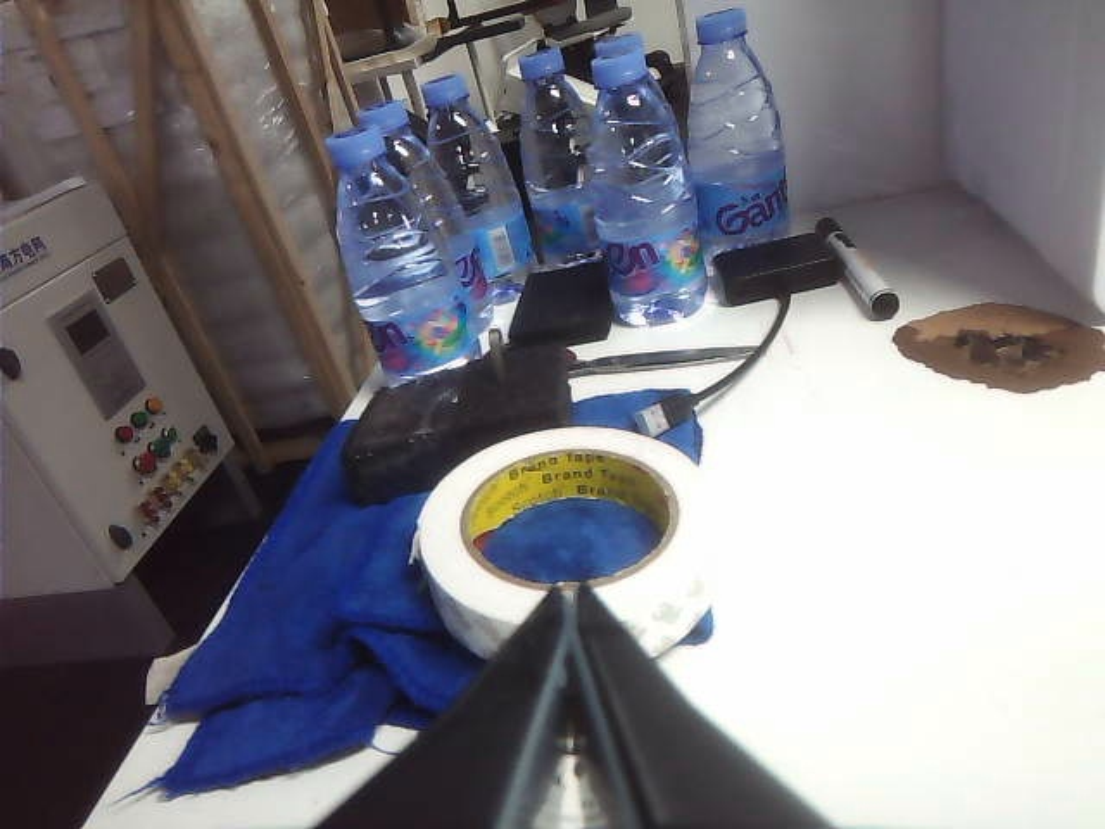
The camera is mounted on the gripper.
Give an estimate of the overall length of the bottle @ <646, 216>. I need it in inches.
Approximately 6.5 in
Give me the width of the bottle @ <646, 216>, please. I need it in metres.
Approximately 0.060 m
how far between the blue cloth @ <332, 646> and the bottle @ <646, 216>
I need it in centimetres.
Approximately 31.2 cm
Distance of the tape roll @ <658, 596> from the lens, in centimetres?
Approximately 27.3 cm
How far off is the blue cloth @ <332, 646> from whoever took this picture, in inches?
Approximately 12.5 in
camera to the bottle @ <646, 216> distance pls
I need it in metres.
Approximately 0.488 m
